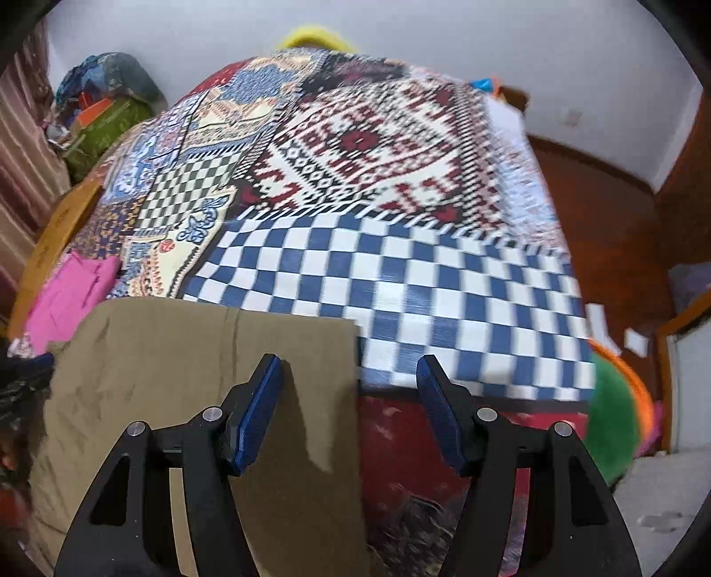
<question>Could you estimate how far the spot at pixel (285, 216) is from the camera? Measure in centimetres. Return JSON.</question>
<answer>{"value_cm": 17.6}</answer>
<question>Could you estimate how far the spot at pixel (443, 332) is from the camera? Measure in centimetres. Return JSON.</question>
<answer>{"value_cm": 12.9}</answer>
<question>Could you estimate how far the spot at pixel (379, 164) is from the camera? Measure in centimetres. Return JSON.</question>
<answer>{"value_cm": 19.0}</answer>
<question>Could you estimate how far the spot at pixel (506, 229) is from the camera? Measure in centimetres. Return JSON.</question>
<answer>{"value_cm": 16.1}</answer>
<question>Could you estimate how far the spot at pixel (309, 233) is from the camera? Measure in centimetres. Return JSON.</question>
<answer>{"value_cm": 16.1}</answer>
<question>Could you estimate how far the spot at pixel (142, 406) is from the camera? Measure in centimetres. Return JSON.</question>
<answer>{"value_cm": 11.0}</answer>
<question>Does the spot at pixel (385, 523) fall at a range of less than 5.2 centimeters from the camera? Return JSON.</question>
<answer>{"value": false}</answer>
